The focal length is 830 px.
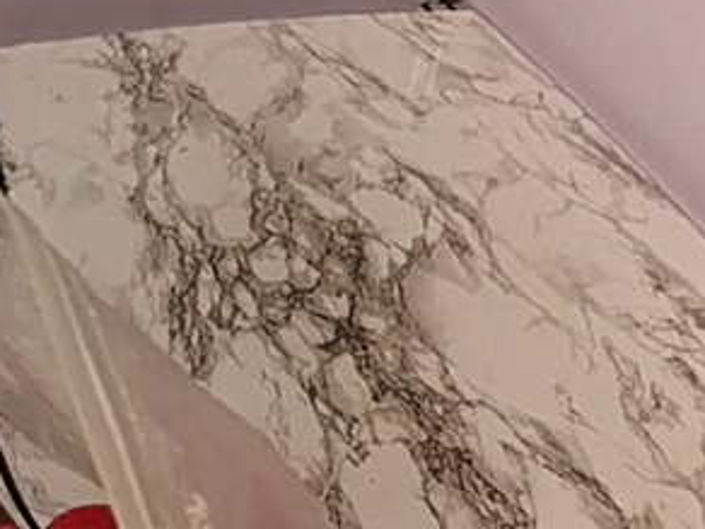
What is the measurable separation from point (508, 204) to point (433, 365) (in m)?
0.17

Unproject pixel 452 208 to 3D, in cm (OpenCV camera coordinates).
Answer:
(6.7, -3.7, 55.6)

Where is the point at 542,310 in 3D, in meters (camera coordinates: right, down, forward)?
(0.116, 0.027, 0.503)

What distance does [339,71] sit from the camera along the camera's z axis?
0.66 m

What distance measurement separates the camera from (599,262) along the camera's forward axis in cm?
54.9

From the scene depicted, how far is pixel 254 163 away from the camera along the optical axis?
21.70 inches

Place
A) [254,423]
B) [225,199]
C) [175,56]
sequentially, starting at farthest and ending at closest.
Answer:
1. [175,56]
2. [225,199]
3. [254,423]

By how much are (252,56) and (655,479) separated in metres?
0.43

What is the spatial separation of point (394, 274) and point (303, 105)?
0.18 metres

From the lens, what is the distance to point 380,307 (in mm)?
474

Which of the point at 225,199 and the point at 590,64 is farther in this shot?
the point at 590,64

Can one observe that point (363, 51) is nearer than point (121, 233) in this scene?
No

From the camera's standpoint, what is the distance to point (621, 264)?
55.4cm

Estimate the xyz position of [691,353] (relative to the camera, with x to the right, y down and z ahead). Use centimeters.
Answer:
(21.9, 5.4, 50.5)

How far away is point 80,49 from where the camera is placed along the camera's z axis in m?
0.62

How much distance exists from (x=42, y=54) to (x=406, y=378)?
38.9 cm

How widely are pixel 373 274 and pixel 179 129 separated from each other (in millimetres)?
177

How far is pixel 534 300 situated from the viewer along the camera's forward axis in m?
0.51

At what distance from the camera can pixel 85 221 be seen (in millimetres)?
478

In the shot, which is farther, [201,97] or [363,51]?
[363,51]

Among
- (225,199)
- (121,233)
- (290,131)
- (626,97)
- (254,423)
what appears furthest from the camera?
(626,97)

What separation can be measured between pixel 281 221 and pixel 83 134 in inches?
6.02

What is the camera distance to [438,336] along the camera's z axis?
46.8 centimetres
